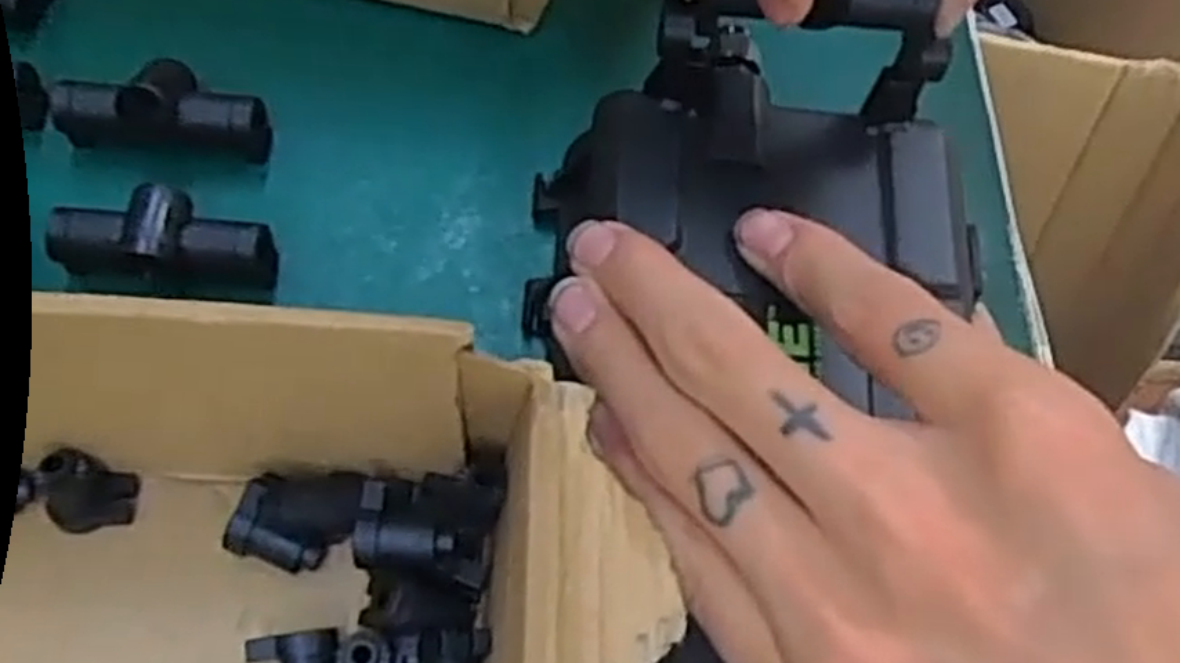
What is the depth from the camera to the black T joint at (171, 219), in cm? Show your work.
Edge pixels: (44, 234), (266, 226)
Real size across the view ≈ 5.3 cm
Size in pixels = √((266 − 44)² + (234 − 226)²) = 222 px
Focal length ≈ 1060 px
Distance = focal length × real size ÷ size in pixels = 1060 × 5.3 ÷ 222 = 25.3 cm
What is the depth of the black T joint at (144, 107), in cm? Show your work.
Edge pixels: (49, 115), (265, 105)
Real size across the view ≈ 5.5 cm
Size in pixels = √((265 − 49)² + (115 − 105)²) = 216 px
Distance = focal length × real size ÷ size in pixels = 1060 × 5.5 ÷ 216 = 27.0 cm
